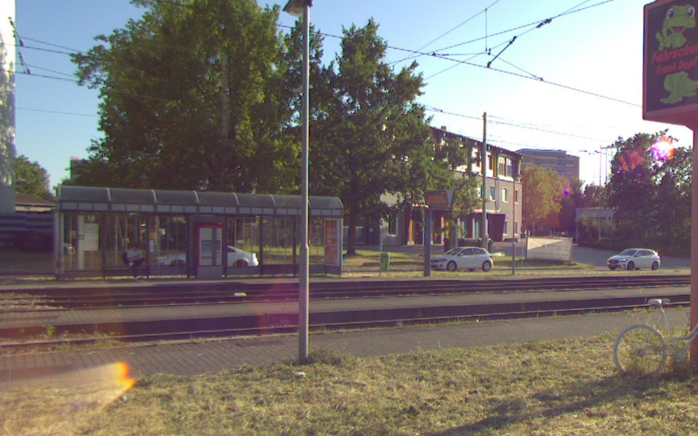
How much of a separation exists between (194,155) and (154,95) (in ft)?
11.7

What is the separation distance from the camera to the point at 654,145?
238 feet

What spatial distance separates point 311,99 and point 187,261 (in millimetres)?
16739

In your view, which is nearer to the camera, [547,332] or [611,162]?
[547,332]

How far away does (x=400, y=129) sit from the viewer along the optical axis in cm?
4233

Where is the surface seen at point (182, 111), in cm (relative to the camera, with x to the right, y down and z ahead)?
(-943, -591, 3847)

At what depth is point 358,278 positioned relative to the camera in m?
22.7

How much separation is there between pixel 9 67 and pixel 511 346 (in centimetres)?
5099

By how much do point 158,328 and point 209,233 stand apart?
12880mm

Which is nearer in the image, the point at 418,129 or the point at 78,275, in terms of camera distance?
the point at 78,275

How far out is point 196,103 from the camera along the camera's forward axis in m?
37.9

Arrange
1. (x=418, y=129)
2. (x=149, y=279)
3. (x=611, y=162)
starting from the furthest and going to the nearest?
(x=611, y=162) → (x=418, y=129) → (x=149, y=279)

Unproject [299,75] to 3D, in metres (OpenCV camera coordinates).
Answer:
(-0.59, -1.73, 8.15)

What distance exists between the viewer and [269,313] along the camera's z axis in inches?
518

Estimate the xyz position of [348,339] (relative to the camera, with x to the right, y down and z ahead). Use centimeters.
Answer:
(1, 176, 955)

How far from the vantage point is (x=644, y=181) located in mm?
68871

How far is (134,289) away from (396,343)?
12.0 meters

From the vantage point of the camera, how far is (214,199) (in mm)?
23402

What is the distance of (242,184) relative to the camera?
39399mm

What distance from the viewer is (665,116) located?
725cm

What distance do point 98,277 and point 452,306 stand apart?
450 inches

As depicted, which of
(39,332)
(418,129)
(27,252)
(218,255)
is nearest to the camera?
(39,332)

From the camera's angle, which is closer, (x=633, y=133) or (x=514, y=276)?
(x=514, y=276)
